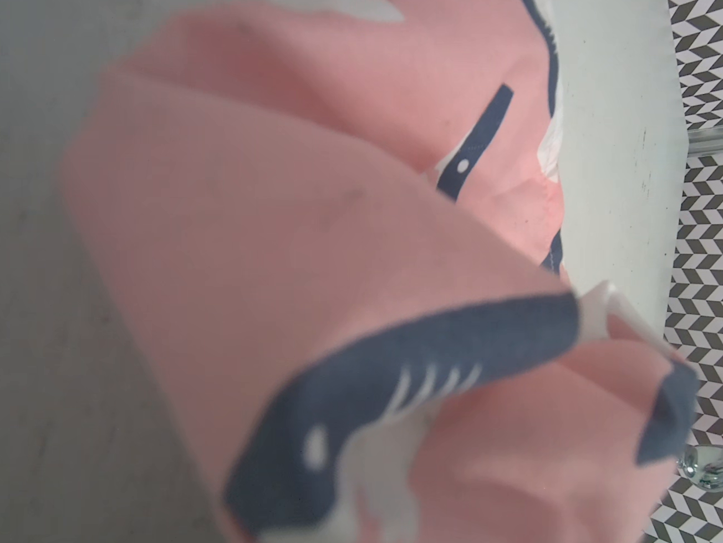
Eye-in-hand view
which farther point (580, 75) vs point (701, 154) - Point (701, 154)
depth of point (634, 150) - 34.4cm
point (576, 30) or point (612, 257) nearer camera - Point (576, 30)
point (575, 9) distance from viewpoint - 21.2cm
